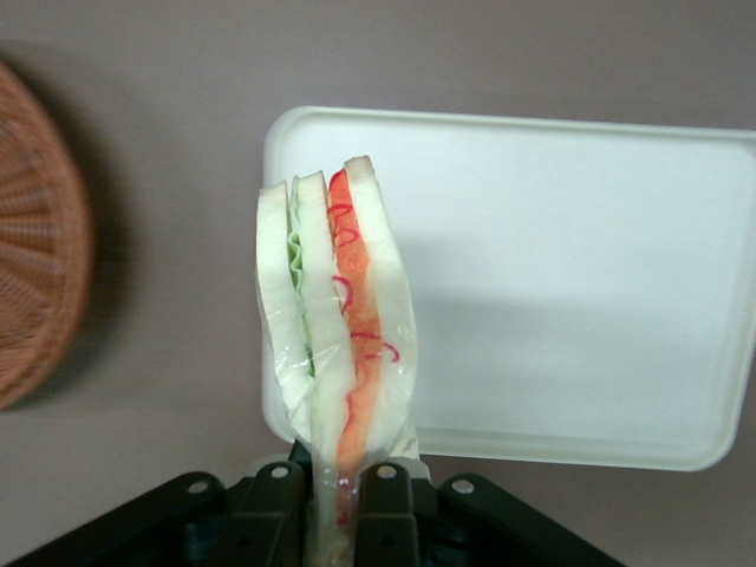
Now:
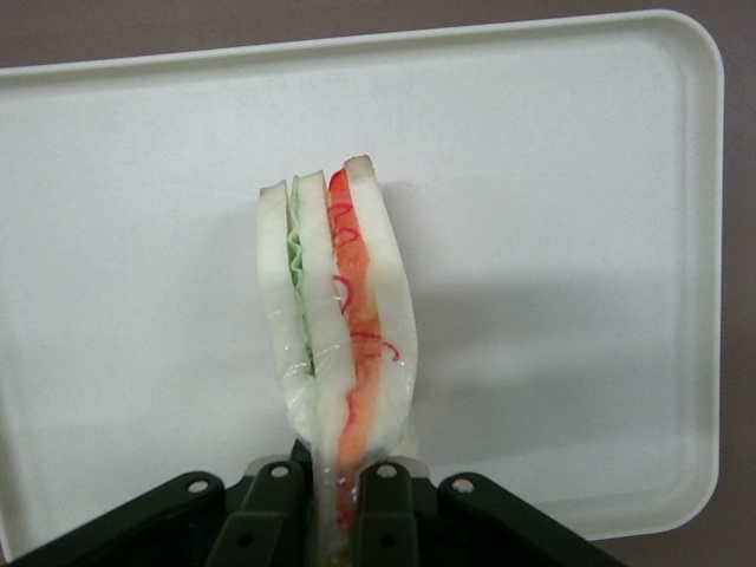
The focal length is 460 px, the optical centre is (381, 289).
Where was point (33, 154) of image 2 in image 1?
[335, 160]
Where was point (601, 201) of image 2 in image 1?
[689, 247]
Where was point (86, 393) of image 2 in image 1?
hidden
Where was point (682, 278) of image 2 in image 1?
[733, 306]
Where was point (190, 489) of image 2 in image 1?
on the gripper
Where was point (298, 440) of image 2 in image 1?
on the gripper
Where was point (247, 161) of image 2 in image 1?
[467, 185]
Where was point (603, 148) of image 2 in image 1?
[697, 213]
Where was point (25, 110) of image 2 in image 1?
[337, 132]
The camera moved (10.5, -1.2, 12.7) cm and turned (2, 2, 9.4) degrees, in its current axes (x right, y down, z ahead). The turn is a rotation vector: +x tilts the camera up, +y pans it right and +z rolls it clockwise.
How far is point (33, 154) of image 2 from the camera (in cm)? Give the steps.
Same point in image 1: (335, 160)
Lens distortion: small
With the camera's turn undone = (335, 160) rotated by (-2, -2, -9.4) degrees = (300, 187)
Disparity in x = 300 - 33 = 267 px
Pixels from centre = 300 - 381 = -81 px
Depth = (focal length * move right - pixels from centre * move ahead) / disparity = (460 * 10.5 - (-81) * 12.7) / 267 = (4830 - (-1028.7)) / 267 = 5858.7 / 267 = 21.9 cm
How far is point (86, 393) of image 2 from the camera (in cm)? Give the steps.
Same point in image 1: hidden, so can't triangulate
Depth by eye ~ 23.4 cm
